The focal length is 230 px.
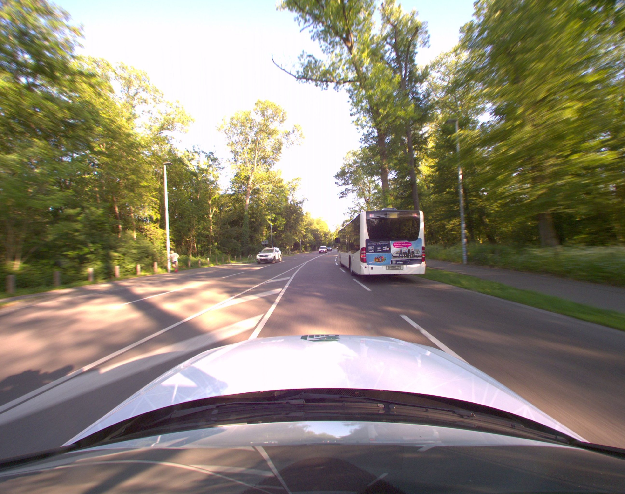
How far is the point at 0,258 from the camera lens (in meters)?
12.5

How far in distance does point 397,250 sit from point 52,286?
1746 cm

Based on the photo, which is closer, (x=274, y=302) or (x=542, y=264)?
(x=274, y=302)

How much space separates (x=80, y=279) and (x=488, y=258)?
22.6m

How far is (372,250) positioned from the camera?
8275 millimetres

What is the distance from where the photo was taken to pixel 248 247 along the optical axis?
146 feet

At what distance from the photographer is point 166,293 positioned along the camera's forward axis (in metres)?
8.72

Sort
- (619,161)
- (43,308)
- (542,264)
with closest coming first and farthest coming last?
(43,308) < (542,264) < (619,161)

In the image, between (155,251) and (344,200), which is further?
(344,200)

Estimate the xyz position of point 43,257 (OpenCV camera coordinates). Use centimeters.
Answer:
(-1582, 71, 1354)

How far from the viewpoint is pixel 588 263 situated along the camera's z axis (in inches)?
287

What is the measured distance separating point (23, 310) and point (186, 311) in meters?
5.10

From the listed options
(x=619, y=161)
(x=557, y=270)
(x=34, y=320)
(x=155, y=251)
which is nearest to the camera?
(x=34, y=320)

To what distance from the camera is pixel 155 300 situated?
7.40 metres

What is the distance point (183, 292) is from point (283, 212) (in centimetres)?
5451

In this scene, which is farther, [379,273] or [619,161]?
[619,161]

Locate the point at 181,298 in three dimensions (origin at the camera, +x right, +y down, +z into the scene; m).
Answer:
(-4.49, 1.72, 7.75)

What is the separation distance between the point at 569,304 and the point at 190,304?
9.52m

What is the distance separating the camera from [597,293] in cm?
606

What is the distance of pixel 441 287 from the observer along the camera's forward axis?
8.32 m

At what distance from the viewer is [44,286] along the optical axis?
437 inches

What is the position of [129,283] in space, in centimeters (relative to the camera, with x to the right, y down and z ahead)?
(-983, 198, 1226)

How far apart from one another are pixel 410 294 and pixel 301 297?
11.3 ft
